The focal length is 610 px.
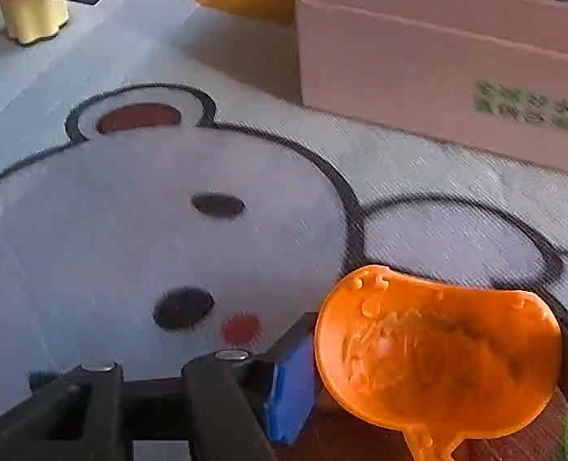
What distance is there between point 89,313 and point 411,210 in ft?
0.389

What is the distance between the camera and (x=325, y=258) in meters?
0.203

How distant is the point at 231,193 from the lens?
9.10 inches

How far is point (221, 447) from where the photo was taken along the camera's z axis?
0.073 metres

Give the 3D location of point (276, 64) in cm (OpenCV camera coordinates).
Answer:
(-0.5, -8.1, 29.4)

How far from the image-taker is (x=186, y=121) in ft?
0.882

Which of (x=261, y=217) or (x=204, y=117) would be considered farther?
(x=204, y=117)

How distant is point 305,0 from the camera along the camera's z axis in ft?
0.737

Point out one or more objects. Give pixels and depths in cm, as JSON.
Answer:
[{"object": "orange mould", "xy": [435, 367], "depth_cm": 12.5}]

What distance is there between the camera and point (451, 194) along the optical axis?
217 millimetres

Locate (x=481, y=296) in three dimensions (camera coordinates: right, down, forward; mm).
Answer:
(42, 14, 124)

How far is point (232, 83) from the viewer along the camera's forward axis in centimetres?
28.6

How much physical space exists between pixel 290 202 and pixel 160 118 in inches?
3.39

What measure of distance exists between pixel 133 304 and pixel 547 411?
13.2cm

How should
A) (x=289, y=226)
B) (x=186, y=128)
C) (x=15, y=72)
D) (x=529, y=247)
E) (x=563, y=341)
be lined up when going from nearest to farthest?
(x=563, y=341), (x=529, y=247), (x=289, y=226), (x=186, y=128), (x=15, y=72)

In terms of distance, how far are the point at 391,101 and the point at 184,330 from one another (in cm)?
12.0

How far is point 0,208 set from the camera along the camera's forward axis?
0.241m

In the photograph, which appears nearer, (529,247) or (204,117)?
(529,247)
